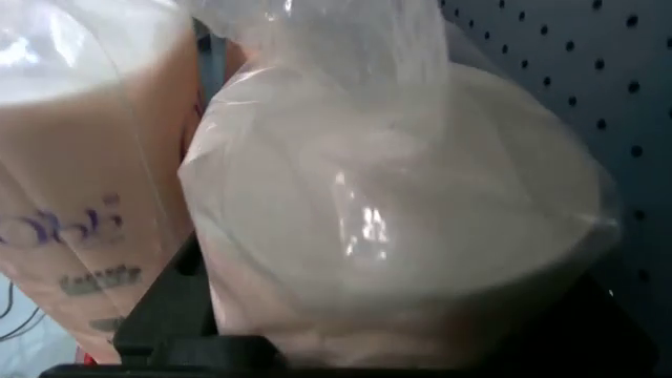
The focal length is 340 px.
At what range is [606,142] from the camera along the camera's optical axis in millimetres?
198

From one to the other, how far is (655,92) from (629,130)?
21mm

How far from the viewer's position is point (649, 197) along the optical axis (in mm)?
183

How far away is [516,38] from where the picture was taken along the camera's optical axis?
24.9 cm

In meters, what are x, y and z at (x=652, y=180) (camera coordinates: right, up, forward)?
(0.167, 0.006, 0.180)

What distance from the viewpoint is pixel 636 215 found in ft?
0.624

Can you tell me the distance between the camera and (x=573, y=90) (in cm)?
21.2

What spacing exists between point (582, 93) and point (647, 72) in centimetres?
3.2

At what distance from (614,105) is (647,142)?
0.026 m

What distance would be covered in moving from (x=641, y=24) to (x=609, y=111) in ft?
0.145

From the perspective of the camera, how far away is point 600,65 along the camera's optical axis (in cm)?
20.1

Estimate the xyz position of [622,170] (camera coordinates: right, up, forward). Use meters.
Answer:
(0.162, 0.011, 0.192)

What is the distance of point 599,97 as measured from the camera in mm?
198

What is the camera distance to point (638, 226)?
189 mm

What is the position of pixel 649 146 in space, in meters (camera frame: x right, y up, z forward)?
(0.166, 0.023, 0.180)

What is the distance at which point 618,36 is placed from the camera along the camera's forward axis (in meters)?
0.186
